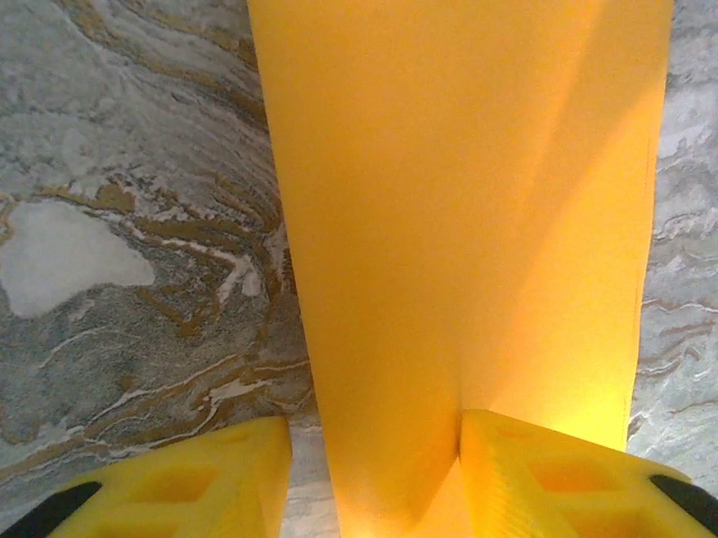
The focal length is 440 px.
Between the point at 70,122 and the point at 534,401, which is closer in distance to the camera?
the point at 70,122

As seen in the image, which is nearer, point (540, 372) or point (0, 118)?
point (0, 118)

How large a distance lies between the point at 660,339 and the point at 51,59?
153 mm

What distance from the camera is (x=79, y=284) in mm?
72

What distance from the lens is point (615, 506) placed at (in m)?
0.057

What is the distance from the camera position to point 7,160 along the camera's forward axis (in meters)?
0.064

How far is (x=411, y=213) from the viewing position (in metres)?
0.085

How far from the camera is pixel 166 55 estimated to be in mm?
67

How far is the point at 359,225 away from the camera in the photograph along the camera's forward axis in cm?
8.2

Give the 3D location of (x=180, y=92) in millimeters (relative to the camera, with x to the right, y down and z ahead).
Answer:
(-29, -28, 69)

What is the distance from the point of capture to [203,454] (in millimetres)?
72

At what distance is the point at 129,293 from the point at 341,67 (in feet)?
0.172

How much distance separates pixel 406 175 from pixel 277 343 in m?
0.041

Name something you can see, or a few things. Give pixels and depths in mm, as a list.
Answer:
- paper [448, 168]: 86 mm

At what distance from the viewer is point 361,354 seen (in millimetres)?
90

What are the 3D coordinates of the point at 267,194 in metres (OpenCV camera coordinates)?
(-0.017, -0.013, 0.078)

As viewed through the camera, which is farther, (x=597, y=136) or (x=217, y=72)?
(x=597, y=136)
